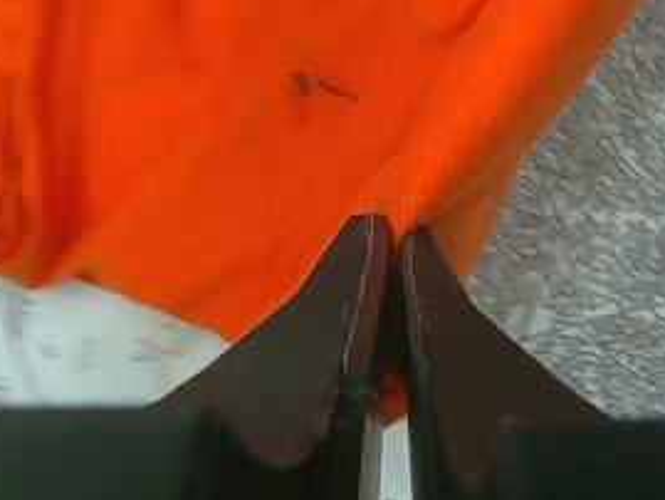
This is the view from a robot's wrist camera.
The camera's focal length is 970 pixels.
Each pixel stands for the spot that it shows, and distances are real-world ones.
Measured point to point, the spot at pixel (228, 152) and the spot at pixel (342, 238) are 10.3 centimeters apart.
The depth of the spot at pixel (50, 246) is 24.9 centimeters.
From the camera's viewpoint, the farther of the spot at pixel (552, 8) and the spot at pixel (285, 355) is the spot at pixel (552, 8).
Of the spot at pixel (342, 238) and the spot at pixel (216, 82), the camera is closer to the spot at pixel (342, 238).
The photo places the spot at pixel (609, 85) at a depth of 22.7 centimeters.
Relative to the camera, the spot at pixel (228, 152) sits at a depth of 23.4 centimeters.
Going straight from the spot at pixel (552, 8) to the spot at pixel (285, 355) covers 8.1 centimeters.
